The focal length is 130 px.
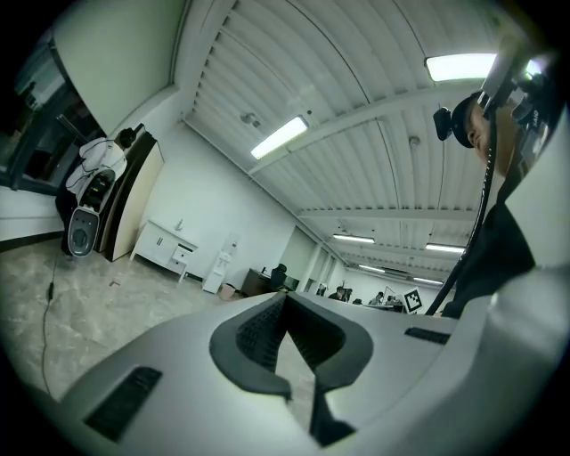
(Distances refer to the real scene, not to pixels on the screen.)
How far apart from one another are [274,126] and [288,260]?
3898 mm

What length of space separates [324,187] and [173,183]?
10.549 ft

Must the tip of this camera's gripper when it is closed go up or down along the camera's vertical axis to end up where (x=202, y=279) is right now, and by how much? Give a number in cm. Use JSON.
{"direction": "down", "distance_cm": 114.5}

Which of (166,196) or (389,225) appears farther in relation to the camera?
(389,225)

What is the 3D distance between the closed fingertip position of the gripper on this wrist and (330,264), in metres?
6.146

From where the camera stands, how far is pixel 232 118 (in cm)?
198.5

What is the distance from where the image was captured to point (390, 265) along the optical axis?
4.484 meters

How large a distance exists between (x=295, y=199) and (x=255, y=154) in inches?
76.92

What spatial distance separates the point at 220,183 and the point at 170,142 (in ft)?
4.852

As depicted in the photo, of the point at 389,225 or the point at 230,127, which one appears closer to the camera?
the point at 230,127

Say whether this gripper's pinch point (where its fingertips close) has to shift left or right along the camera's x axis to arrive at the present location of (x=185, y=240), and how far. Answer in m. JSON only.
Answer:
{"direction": "left", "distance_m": 1.795}

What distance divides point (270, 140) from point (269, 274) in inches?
136.90

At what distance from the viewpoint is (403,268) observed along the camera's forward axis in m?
4.104

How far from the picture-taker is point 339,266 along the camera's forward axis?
5862mm

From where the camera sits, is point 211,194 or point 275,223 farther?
point 275,223

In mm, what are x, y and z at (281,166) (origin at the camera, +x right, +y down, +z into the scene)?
(-77, -1327, 2762)

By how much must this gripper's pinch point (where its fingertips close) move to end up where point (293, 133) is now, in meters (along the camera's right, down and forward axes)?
(0.090, -1.216, 1.354)

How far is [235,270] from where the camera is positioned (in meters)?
3.258

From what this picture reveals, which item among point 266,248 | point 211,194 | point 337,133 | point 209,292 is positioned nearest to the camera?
point 337,133

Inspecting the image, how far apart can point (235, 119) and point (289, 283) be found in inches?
195.40

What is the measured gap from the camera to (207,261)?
2815 millimetres

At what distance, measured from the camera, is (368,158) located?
1.701 meters

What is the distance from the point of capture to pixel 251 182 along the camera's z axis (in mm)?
3429

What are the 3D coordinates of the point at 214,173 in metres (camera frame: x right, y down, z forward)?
(-1.648, -1.261, 2.798)

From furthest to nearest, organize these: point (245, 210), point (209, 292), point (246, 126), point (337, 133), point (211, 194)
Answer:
point (245, 210), point (211, 194), point (209, 292), point (246, 126), point (337, 133)

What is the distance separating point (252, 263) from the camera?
11.679 ft

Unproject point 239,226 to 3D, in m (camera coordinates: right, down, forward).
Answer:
(-1.162, -0.023, 3.289)
